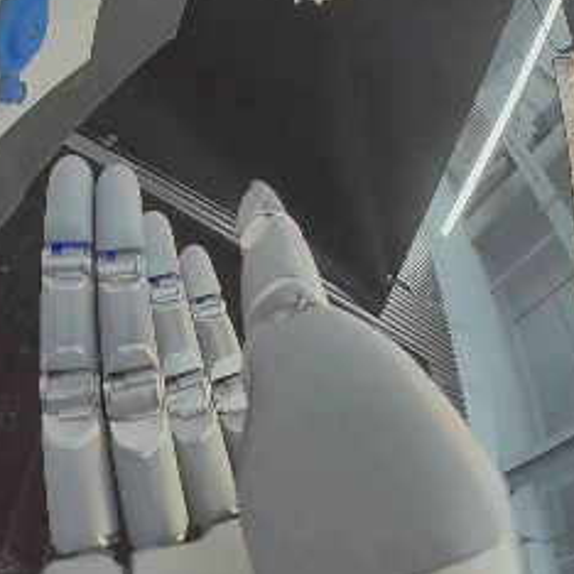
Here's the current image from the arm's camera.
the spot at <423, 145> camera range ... 4.3ft.
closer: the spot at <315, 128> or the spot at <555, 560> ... The spot at <315, 128>.
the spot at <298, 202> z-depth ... 4.3ft.
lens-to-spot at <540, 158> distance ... 8.3ft.
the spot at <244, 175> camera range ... 4.0ft.
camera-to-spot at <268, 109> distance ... 3.8ft.
